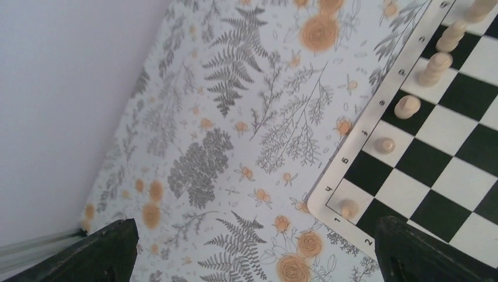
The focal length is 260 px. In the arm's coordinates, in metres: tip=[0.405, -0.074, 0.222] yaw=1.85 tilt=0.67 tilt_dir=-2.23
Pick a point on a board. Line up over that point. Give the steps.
Board: pixel (427, 184)
Where the gripper would land: (335, 185)
Gap right in the image: about 0.088 m
Gap up in the image: about 0.003 m
Image right, in the arm's axes = (cos(yaw), sin(yaw)) = (cos(1.85), sin(1.85)) = (-0.276, 0.961)
Image up, in the arm's axes = (-sin(yaw), cos(yaw)) = (-0.961, -0.276)
Move = gap right * image right + gap up * image up = 0.088 * (-0.276, 0.961) + 0.003 * (-0.961, -0.276) = (-0.027, 0.084) m
New position = tip + move = (0.405, -0.074) + (-0.027, 0.084) = (0.378, 0.010) m
Length of the move = sqrt((-0.027)^2 + 0.084^2) = 0.088 m
Already lined up (within 0.02 m)? 0.088 >= 0.02, so no
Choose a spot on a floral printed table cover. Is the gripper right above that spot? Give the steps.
Floral printed table cover: pixel (265, 69)
Where the gripper would land: (335, 185)
Gap right in the image: about -0.084 m
Gap up in the image: about 0.151 m
Image right, in the arm's axes = (cos(yaw), sin(yaw)) = (cos(1.85), sin(1.85)) = (-0.276, 0.961)
Image up, in the arm's axes = (-sin(yaw), cos(yaw)) = (-0.961, -0.276)
Move = gap right * image right + gap up * image up = -0.084 * (-0.276, 0.961) + 0.151 * (-0.961, -0.276) = (-0.122, -0.122) m
New position = tip + move = (0.405, -0.074) + (-0.122, -0.122) = (0.283, -0.196) m
Length of the move = sqrt((-0.122)^2 + (-0.122)^2) = 0.173 m
Lined up (within 0.02 m)? 0.173 >= 0.02, so no
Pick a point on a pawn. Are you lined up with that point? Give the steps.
Pawn: pixel (407, 107)
Where the gripper would land: (335, 185)
Gap right in the image: about 0.072 m
Gap up in the image: about 0.077 m
Image right, in the arm's axes = (cos(yaw), sin(yaw)) = (cos(1.85), sin(1.85)) = (-0.276, 0.961)
Image up, in the arm's axes = (-sin(yaw), cos(yaw)) = (-0.961, -0.276)
Move = gap right * image right + gap up * image up = 0.072 * (-0.276, 0.961) + 0.077 * (-0.961, -0.276) = (-0.094, 0.048) m
New position = tip + move = (0.405, -0.074) + (-0.094, 0.048) = (0.311, -0.026) m
Length of the move = sqrt((-0.094)^2 + 0.048^2) = 0.106 m
Lined up (within 0.02 m)? 0.106 >= 0.02, so no
